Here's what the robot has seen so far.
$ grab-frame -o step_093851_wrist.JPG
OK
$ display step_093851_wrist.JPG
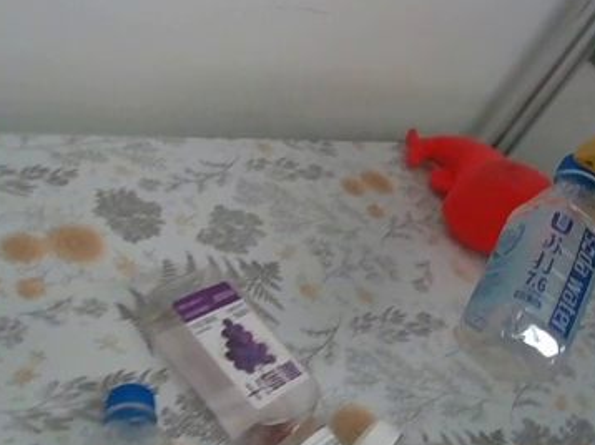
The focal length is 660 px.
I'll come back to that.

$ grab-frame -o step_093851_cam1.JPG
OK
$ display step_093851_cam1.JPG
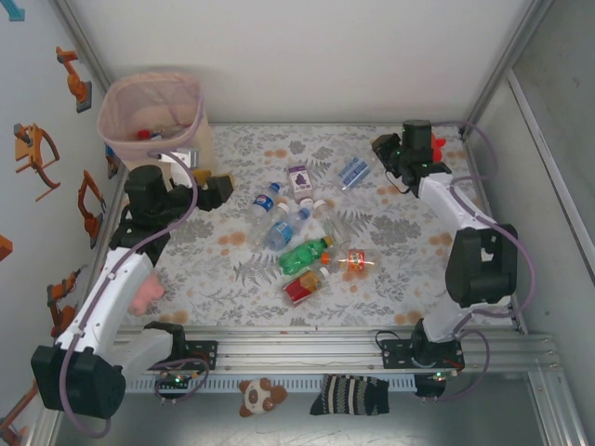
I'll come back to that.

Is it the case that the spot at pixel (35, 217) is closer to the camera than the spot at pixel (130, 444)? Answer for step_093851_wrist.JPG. no
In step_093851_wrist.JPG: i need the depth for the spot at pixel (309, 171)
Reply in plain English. I'd estimate 692 mm.
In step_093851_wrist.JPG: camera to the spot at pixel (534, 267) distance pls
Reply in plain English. 392 mm or so.
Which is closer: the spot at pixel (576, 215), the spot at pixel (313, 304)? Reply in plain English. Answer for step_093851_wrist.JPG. The nearer one is the spot at pixel (576, 215).
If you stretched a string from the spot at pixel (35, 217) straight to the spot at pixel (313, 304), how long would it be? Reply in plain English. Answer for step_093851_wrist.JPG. About 232 mm.
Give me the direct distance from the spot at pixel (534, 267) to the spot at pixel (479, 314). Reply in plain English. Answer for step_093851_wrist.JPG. Around 44 mm, point to point.
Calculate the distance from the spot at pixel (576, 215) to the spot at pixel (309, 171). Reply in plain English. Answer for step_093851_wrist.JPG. Best guess: 325 mm.
